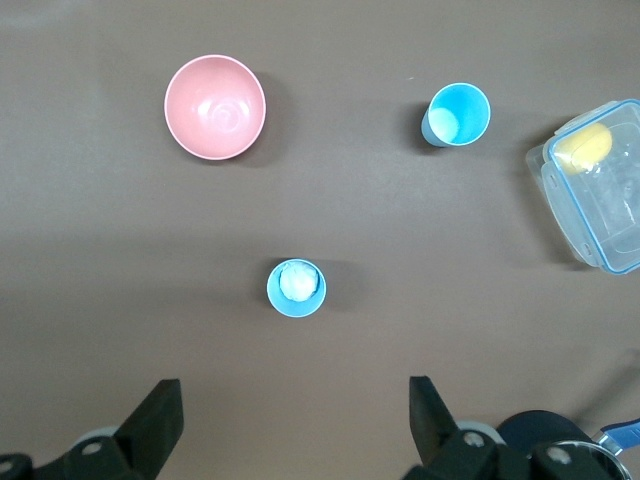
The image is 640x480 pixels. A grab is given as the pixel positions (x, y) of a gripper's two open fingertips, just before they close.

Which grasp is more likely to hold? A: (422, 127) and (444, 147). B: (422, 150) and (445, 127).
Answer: B

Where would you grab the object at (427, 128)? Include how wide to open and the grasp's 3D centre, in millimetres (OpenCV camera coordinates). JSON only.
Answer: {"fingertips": [[426, 146], [441, 132]], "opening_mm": 26, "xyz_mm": [148, -136, 510]}

